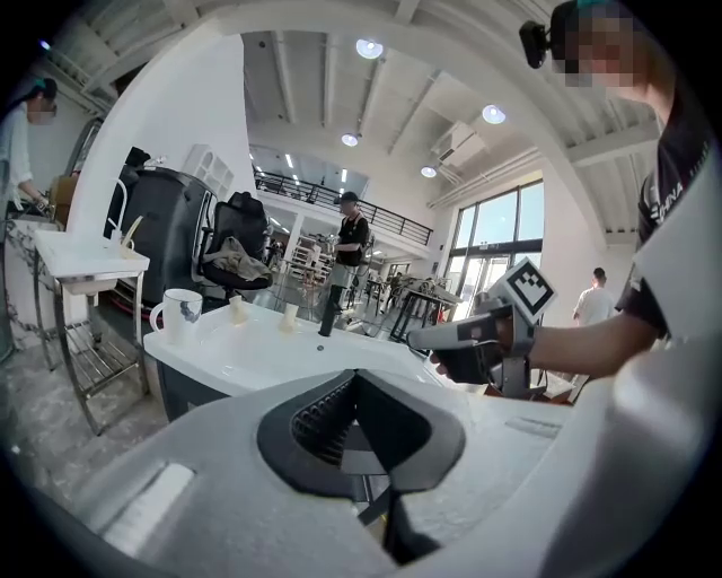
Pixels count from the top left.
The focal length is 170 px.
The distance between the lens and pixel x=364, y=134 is 521.7 cm.
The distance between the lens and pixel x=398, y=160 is 564.6 cm.
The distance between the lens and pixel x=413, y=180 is 588.8 cm.
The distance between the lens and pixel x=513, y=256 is 326.1 cm.
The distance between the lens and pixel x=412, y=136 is 454.5 cm.
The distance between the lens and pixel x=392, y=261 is 696.6 cm.
